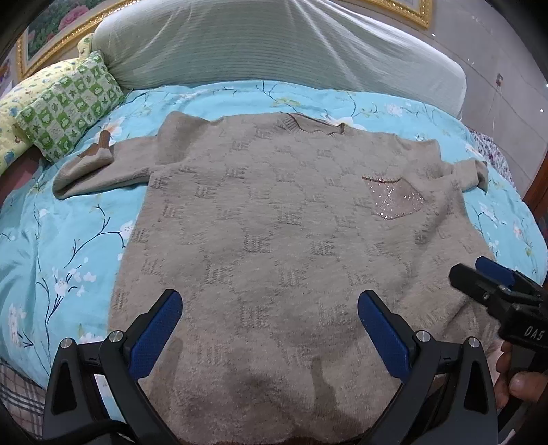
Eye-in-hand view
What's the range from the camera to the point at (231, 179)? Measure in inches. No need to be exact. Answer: 10 in.
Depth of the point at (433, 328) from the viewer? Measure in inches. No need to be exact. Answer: 6 in.
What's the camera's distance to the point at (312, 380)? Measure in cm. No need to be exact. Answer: 13 cm.
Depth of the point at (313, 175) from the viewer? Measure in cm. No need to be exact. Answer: 28 cm.
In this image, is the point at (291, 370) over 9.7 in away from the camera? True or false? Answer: False.
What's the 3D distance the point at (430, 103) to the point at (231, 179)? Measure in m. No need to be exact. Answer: 0.85 m.
